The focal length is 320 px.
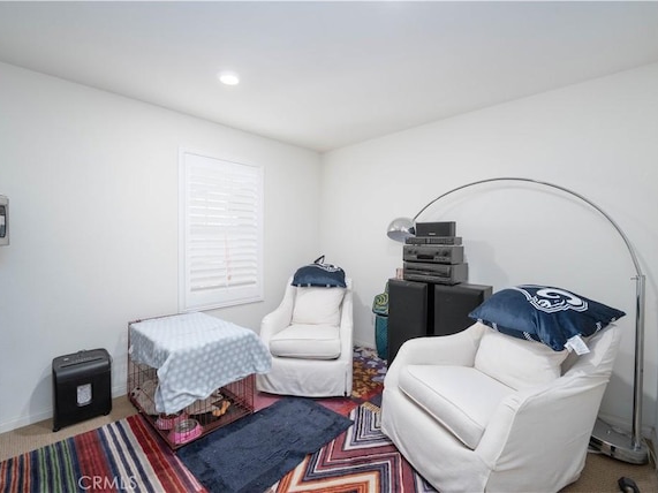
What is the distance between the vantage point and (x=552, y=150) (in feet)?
8.21

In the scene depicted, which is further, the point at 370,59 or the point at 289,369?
the point at 289,369

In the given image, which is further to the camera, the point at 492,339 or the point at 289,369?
the point at 289,369

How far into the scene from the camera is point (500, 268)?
2760 millimetres

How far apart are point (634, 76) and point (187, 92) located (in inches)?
124

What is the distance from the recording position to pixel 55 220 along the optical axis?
7.16 ft

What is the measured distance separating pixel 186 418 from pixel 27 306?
1335 mm

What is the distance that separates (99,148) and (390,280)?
2613 mm

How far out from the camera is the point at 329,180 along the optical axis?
412 centimetres

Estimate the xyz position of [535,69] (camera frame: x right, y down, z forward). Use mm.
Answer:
(1382, -1190, 2200)

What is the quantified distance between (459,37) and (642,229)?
174cm

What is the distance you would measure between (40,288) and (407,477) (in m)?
2.65

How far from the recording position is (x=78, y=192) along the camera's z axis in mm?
2280

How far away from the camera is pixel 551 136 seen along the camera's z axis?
2505mm

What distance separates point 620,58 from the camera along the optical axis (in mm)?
2076

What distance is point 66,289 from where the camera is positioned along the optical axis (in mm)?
2240

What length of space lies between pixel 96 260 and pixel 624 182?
3837mm

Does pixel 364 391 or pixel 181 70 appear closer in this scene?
pixel 181 70

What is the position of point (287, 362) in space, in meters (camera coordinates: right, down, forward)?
(-0.34, 0.93, 2.53)

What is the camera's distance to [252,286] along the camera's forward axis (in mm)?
3433

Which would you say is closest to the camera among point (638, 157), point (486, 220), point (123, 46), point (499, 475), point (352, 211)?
point (499, 475)

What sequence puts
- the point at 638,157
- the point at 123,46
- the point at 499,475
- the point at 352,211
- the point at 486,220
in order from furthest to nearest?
the point at 352,211 → the point at 486,220 → the point at 638,157 → the point at 123,46 → the point at 499,475

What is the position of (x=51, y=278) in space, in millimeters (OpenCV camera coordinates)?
(-1977, 226, 2171)
